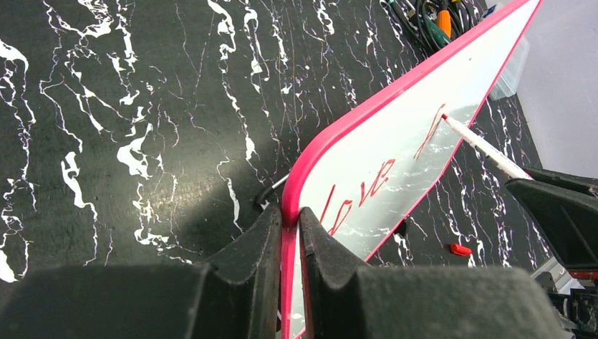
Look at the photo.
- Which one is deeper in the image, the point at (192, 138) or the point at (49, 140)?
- the point at (192, 138)
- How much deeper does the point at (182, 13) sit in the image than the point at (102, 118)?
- 0.066 meters
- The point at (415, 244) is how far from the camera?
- 0.471 meters
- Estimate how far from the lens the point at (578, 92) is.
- 0.687 meters
